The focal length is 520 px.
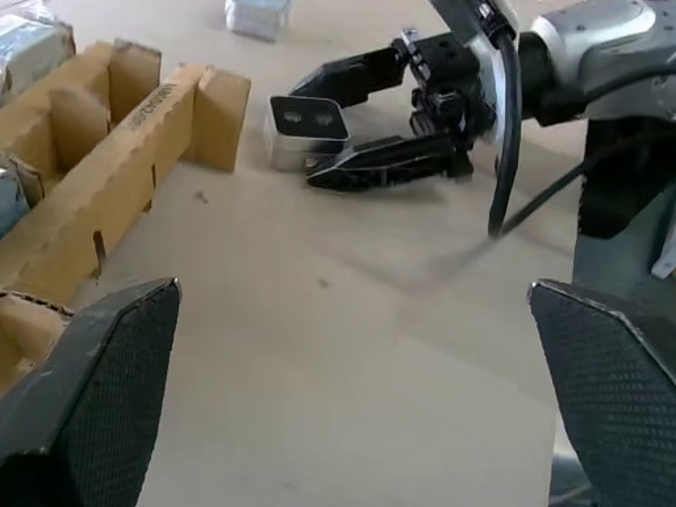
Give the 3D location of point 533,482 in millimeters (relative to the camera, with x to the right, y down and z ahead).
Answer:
(66, 79, 178)

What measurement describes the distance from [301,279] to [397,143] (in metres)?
0.092

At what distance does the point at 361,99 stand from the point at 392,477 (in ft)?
0.735

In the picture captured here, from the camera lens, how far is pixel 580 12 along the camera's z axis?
0.280 m

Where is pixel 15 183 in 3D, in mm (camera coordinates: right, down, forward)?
(-103, -23, 159)

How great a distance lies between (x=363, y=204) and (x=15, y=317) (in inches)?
6.69

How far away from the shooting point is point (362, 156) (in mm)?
262

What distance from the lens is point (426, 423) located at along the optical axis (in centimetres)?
18.4

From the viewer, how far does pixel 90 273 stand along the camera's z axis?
18.6 centimetres

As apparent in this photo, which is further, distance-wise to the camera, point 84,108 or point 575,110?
point 575,110

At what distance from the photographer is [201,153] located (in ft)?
0.846

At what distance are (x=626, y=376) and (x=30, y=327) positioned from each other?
0.472 ft

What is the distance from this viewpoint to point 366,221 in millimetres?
257

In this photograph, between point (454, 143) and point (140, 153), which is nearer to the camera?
point (140, 153)

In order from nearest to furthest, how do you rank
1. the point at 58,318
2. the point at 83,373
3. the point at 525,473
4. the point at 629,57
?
the point at 83,373 → the point at 58,318 → the point at 525,473 → the point at 629,57

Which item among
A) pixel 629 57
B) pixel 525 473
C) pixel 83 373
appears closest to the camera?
pixel 83 373

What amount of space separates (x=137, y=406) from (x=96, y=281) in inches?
5.23

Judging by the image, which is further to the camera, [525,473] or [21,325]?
[525,473]

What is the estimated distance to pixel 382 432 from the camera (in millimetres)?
177

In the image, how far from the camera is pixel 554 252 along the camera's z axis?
271 mm

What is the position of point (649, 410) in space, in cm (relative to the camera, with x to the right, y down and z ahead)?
(4.1, 2.1, 7.0)

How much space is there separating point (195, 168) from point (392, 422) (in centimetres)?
15.6

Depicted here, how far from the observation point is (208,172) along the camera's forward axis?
257mm
